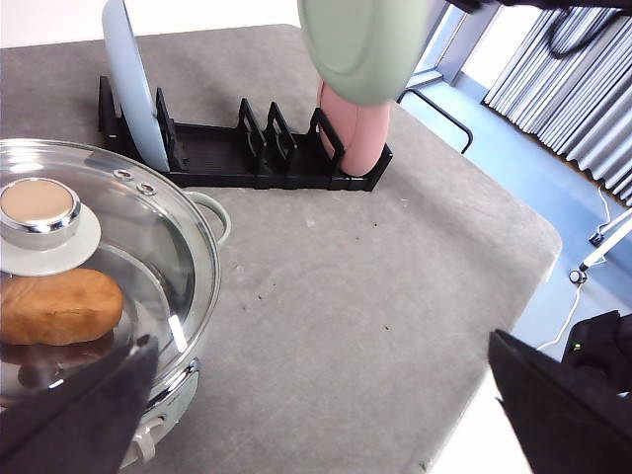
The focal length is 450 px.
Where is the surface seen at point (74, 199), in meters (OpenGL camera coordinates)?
(-0.163, 0.023, -0.289)

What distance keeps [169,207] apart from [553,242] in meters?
0.759

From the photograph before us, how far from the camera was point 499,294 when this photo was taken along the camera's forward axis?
0.708 m

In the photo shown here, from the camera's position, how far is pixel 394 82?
447 mm

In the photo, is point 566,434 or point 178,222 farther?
point 178,222

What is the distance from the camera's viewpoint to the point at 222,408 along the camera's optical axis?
16.98 inches

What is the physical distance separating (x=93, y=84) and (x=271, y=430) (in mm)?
570

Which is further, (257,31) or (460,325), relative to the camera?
(257,31)

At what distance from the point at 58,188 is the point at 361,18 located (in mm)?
288

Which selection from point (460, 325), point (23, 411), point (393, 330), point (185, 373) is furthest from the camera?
point (460, 325)

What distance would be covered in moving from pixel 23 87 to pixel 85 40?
6.89 inches

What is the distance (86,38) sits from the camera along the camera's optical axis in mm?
755

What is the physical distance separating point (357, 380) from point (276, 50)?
77.3 cm

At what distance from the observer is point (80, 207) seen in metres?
0.290

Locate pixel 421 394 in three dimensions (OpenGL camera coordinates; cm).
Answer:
(10.8, -18.5, -52.5)

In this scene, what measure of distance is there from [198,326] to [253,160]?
390mm

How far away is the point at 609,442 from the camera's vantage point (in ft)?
0.252

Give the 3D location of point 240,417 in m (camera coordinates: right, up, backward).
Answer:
(-0.085, -0.173, -0.432)

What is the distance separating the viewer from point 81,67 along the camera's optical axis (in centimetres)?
69.7

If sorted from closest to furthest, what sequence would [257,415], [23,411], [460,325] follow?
[23,411], [257,415], [460,325]

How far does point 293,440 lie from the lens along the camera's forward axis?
1.429ft

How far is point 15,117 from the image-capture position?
0.579m

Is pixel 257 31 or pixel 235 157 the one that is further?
pixel 257 31
